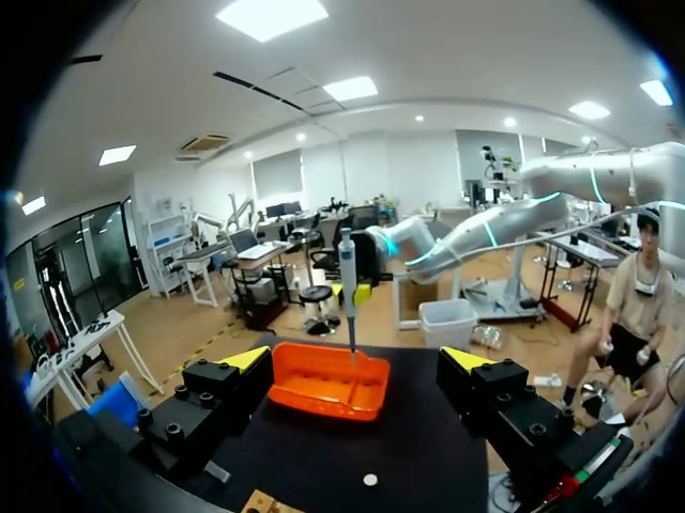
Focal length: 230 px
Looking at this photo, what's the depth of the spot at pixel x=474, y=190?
416.3 centimeters

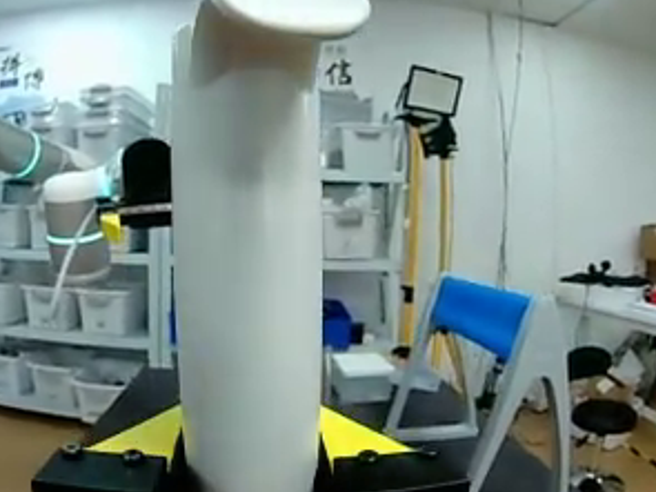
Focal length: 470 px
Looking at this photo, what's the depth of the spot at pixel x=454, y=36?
283.9 centimeters

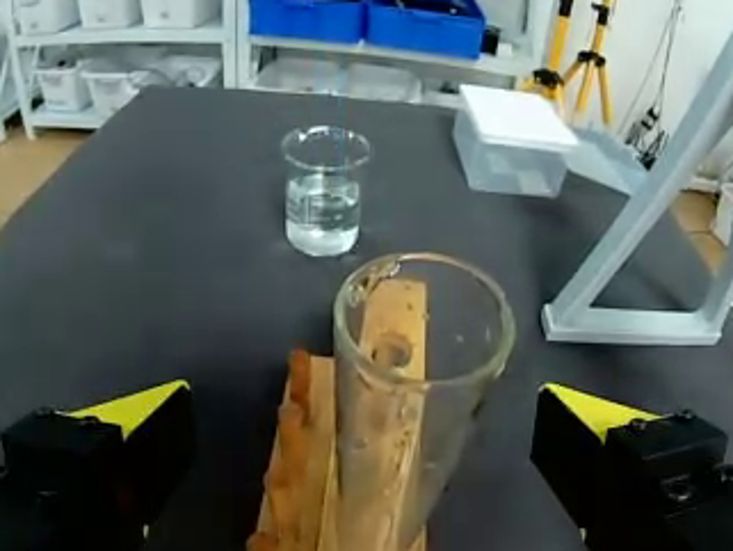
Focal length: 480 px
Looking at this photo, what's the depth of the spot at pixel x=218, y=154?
48.0 centimeters

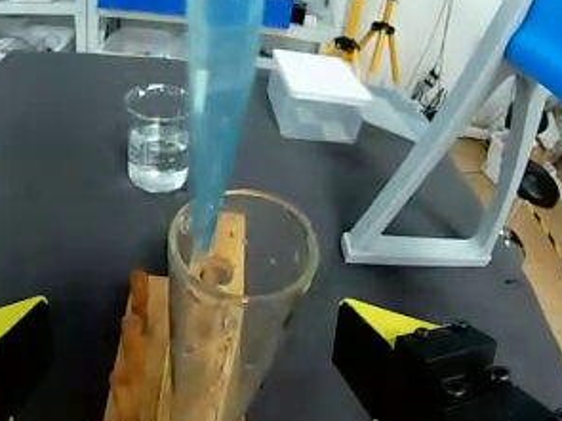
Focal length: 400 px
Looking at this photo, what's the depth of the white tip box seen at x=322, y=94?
44.4 centimeters

